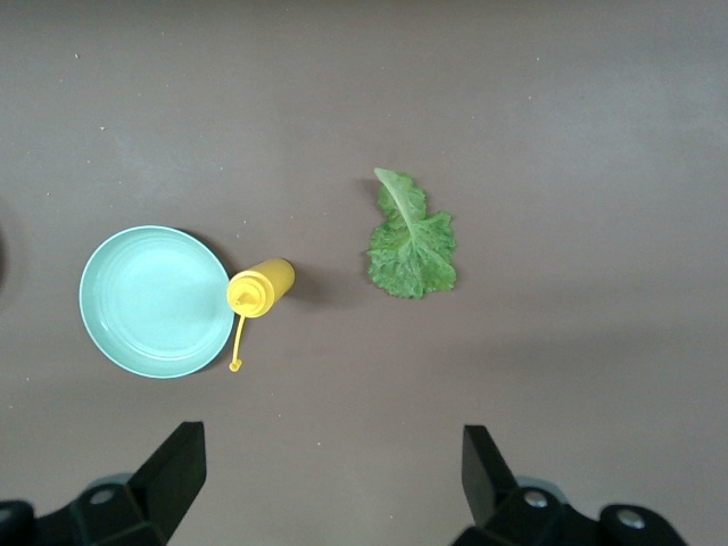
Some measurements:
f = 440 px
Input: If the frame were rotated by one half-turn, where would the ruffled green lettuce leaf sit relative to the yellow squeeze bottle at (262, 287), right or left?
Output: Left.
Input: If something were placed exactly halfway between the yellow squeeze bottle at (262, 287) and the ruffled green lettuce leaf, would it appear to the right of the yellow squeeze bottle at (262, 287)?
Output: Yes.
